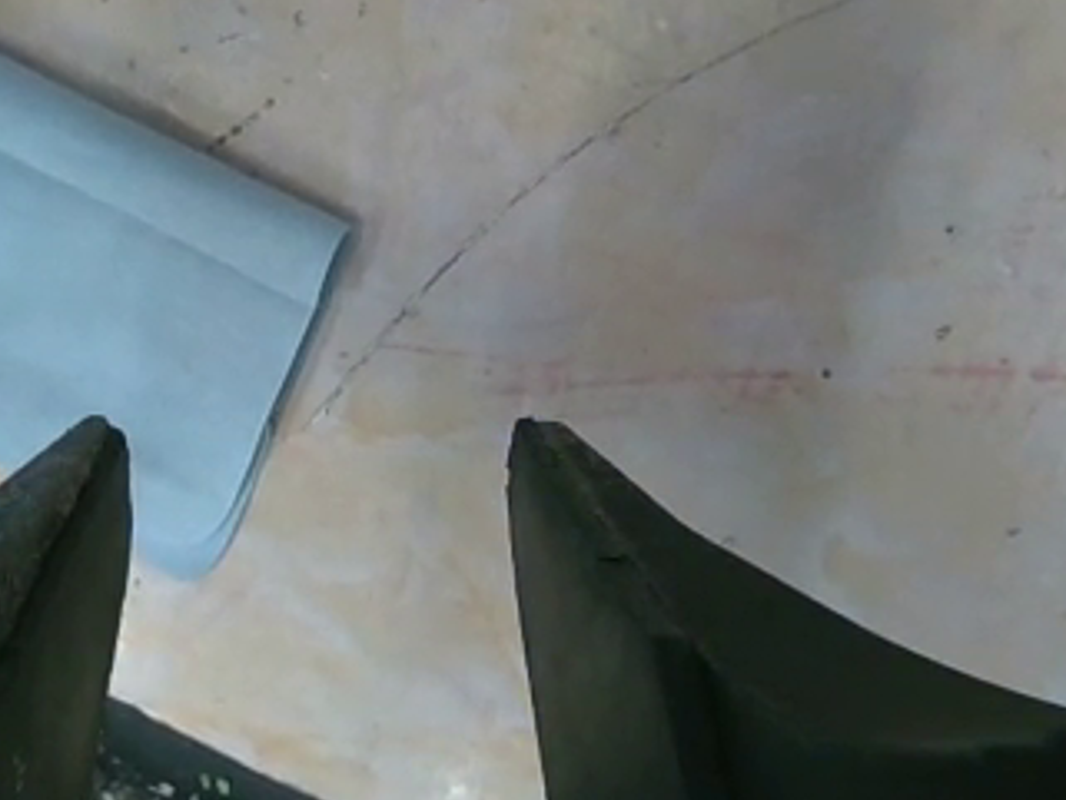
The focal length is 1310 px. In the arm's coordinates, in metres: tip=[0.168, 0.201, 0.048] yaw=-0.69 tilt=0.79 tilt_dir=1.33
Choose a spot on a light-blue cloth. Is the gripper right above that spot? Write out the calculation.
Light-blue cloth: pixel (14, 257)
Spot straight below the gripper: (445, 363)
Gap right in the picture: about -0.072 m
Gap up in the picture: about 0.010 m
Picture right, in the arm's axes = (cos(yaw), sin(yaw)) = (cos(-0.69), sin(-0.69)) = (0.771, -0.637)
Picture up, in the arm's axes = (-sin(yaw), cos(yaw)) = (0.637, 0.771)
Move = gap right * picture right + gap up * picture up = -0.072 * (0.771, -0.637) + 0.010 * (0.637, 0.771) = (-0.049, 0.054) m
Target = tip + move = (0.168, 0.201) + (-0.049, 0.054) = (0.119, 0.255) m
Length of the move = sqrt((-0.049)^2 + 0.054^2) = 0.073 m
Lined up (within 0.02 m)? 0.073 >= 0.02, so no
